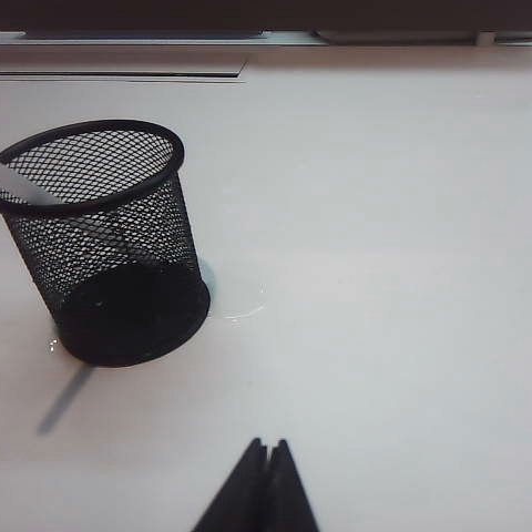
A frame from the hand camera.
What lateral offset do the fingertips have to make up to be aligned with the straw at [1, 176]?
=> The left/right gap between the gripper fingers and the straw at [1, 176] measures 12.5 cm to the left.
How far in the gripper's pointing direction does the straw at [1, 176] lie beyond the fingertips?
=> For the fingertips to be even with the straw at [1, 176], the arm must advance 13.3 cm.
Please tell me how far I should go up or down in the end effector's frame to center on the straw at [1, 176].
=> Relative to where the jaws point in the wrist view, the straw at [1, 176] is 0.3 cm up.
